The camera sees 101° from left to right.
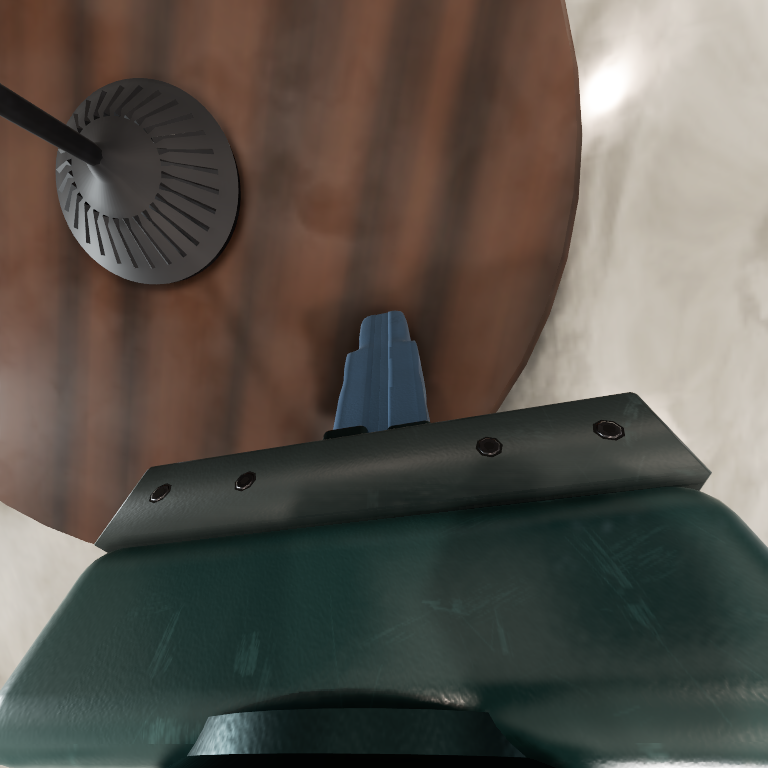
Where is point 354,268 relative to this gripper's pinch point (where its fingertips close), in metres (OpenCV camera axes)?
(-0.016, -0.031, 0.002)

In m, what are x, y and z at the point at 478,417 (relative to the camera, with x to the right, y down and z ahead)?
(0.020, 0.007, 0.065)

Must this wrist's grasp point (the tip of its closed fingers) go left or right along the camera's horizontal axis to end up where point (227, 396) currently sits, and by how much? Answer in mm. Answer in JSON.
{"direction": "left", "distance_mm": 84}

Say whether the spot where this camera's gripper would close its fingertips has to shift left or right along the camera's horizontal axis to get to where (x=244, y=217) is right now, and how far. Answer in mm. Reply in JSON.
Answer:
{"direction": "left", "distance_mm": 69}

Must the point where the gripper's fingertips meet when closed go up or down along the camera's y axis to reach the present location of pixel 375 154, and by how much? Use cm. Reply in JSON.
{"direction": "up", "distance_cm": 8.0}

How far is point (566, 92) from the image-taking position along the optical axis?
0.136 m

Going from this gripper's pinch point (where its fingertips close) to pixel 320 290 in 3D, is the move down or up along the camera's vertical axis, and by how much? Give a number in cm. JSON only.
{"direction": "up", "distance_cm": 2.1}

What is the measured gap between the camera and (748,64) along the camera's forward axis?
0.157 m

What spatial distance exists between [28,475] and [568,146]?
1.077 feet

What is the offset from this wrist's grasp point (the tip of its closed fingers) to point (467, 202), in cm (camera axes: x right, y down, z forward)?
(3.7, -5.9, -0.6)

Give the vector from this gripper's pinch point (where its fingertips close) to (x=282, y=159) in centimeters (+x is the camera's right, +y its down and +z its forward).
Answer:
(-4.9, -8.0, -0.4)

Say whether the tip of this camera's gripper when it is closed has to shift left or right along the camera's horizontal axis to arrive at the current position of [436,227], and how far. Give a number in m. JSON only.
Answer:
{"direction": "right", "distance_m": 0.023}

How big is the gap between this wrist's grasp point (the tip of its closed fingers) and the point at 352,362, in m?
0.041

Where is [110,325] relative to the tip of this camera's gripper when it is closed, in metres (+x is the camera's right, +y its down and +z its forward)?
(-0.144, -0.005, 0.013)

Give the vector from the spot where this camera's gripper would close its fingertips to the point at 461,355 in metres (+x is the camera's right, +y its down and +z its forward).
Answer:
(0.037, 0.011, 0.005)

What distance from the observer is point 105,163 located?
0.124 metres

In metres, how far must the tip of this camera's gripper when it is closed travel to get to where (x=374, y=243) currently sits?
0.042

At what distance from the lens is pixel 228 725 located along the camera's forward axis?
3.5 cm

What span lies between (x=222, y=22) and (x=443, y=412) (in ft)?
0.670

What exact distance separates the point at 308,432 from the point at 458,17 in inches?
7.82
